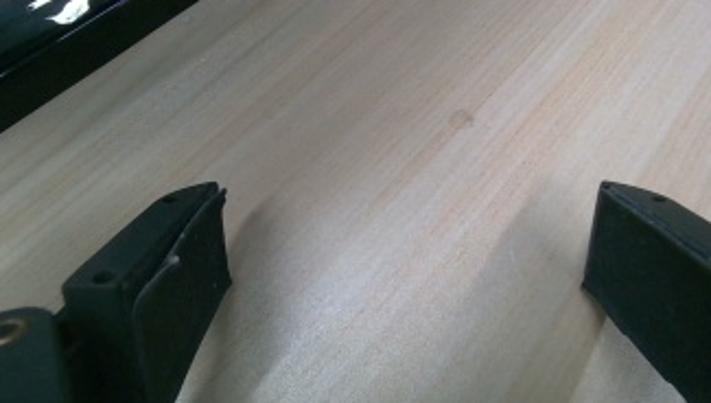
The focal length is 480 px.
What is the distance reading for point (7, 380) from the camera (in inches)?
2.07

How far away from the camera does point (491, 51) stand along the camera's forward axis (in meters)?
0.133

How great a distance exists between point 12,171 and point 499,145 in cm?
12.0

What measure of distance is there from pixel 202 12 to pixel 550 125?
10.4 cm

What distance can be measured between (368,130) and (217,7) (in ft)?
0.206

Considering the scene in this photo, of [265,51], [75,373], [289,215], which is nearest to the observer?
[75,373]

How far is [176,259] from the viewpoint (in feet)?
0.234

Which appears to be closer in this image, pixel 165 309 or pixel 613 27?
pixel 165 309

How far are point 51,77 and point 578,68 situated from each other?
0.141 metres

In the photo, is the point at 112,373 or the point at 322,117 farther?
the point at 322,117

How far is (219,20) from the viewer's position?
137mm

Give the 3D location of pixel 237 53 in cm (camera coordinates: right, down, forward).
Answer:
(-3.3, -4.2, 13.2)

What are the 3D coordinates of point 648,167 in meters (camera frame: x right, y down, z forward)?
(0.073, -0.008, 0.116)

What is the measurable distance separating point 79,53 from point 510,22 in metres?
0.120

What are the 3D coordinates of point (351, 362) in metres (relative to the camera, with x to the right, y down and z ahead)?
(-0.001, 0.032, 0.097)

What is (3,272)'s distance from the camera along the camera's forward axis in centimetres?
10.4

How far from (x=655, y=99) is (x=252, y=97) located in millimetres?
108

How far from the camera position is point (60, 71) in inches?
4.79

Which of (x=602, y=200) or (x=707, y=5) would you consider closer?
(x=602, y=200)

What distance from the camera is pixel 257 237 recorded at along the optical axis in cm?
10.8

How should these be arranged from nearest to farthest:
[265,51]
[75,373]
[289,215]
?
[75,373] → [289,215] → [265,51]

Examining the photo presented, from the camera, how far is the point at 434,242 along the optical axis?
10.8 cm

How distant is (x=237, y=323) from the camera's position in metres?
0.100
